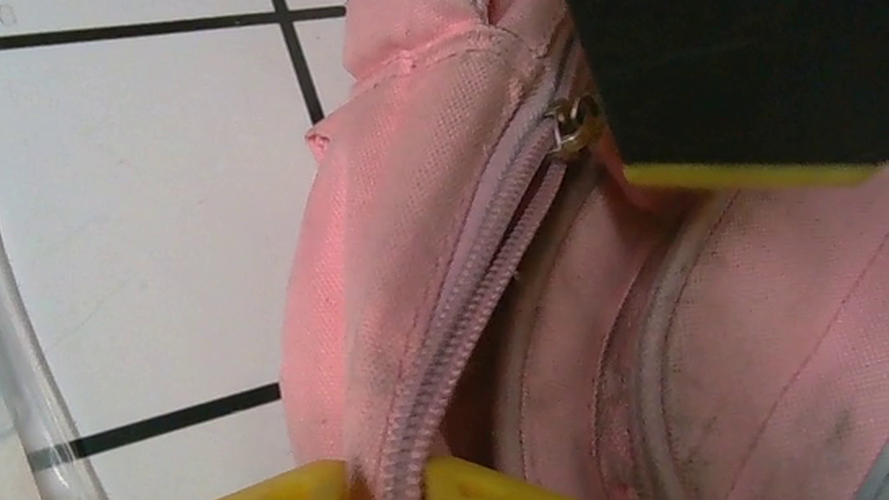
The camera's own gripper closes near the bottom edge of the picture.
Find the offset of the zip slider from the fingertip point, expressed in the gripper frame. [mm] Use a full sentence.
In the tool frame, the zip slider is offset from the fingertips by 34 millimeters to the right, 40 millimeters up and 41 millimeters forward.

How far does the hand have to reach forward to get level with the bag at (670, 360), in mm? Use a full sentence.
In the gripper's forward direction, the gap from the tips to the bag measures 35 millimeters.

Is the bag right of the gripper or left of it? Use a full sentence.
Aligning the TCP with the bag requires a shift to the right.

